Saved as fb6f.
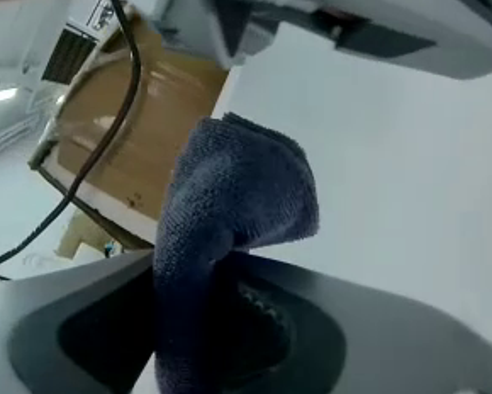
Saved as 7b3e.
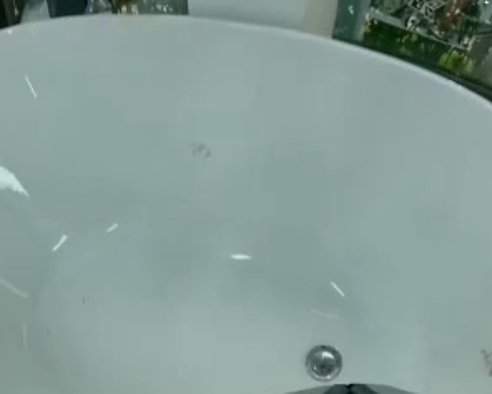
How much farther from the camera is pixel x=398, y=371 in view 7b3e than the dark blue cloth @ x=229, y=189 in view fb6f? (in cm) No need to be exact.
22 cm
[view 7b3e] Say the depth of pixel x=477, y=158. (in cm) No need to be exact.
24 cm
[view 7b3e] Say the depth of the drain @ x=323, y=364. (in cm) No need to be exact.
38 cm
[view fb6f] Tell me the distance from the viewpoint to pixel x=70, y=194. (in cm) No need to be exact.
27 cm
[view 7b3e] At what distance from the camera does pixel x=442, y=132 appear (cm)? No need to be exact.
27 cm
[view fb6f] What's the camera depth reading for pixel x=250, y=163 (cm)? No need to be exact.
9 cm
